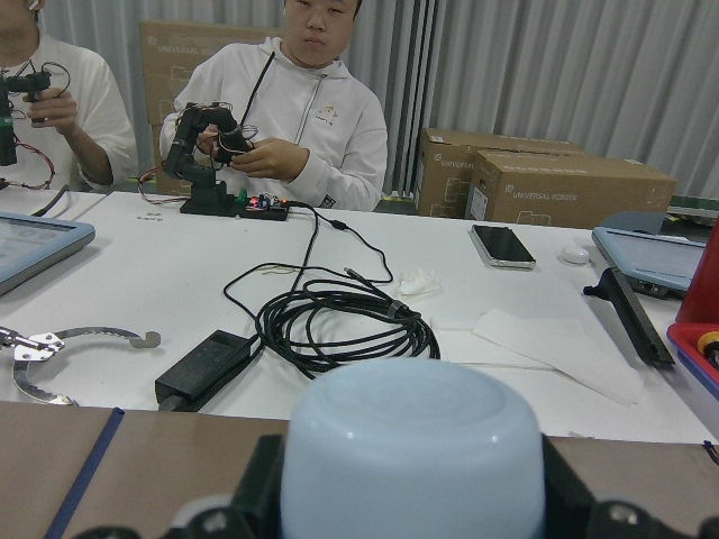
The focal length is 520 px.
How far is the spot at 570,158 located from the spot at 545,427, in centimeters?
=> It's about 251.1 cm.
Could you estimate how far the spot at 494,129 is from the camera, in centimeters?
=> 320.1 cm, roughly.
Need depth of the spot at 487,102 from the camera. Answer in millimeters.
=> The depth is 3128 mm.
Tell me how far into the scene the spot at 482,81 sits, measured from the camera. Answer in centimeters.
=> It's 307.0 cm away.
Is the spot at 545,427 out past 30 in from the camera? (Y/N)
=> N
